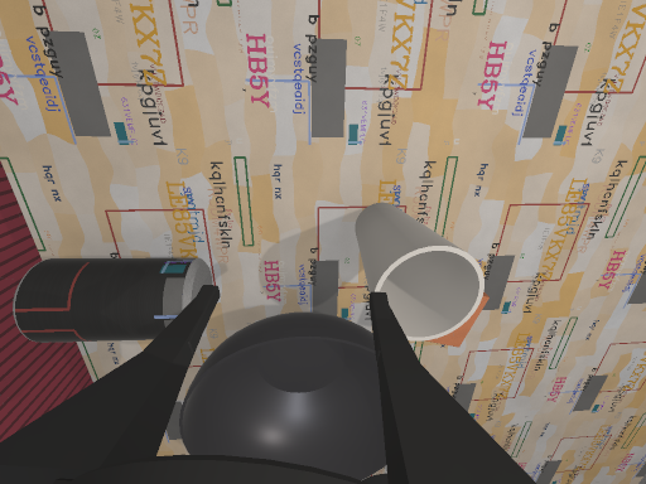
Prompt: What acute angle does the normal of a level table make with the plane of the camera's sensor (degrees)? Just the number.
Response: 66

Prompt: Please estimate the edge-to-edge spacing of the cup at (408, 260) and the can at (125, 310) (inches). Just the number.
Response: 5.1

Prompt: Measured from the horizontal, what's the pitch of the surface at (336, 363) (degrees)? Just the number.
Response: 1

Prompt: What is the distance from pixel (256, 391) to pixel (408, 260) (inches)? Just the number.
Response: 8.9

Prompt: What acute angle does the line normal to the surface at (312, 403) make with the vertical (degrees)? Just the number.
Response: 31

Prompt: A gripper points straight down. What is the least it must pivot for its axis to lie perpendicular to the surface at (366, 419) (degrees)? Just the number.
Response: 55

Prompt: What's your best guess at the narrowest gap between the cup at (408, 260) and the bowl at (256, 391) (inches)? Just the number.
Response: 1.6

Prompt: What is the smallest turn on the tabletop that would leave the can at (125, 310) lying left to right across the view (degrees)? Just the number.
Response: 2

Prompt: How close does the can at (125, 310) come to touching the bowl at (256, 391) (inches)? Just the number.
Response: 0.7

